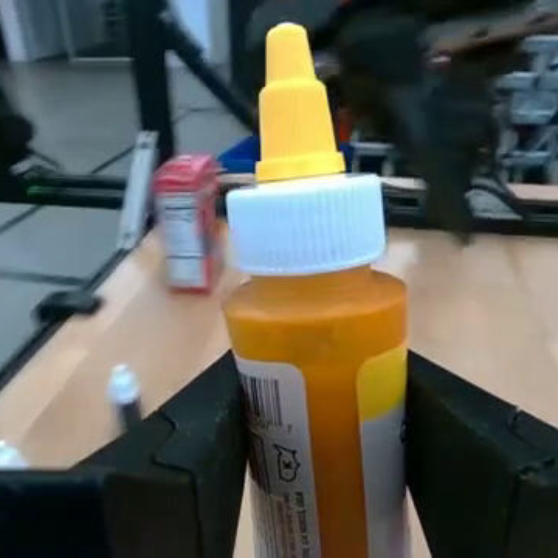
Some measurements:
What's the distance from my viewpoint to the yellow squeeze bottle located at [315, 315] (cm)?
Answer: Approximately 7.7 cm.
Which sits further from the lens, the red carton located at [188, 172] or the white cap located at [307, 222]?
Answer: It would be the red carton.
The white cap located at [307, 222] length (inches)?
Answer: About 1.0 in.
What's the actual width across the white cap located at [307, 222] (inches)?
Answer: Close to 0.6 in.
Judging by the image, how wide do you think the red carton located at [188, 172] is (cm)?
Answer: I'd estimate 5.7 cm.
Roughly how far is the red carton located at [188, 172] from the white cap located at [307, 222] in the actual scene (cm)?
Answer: Roughly 38.4 cm in a straight line.
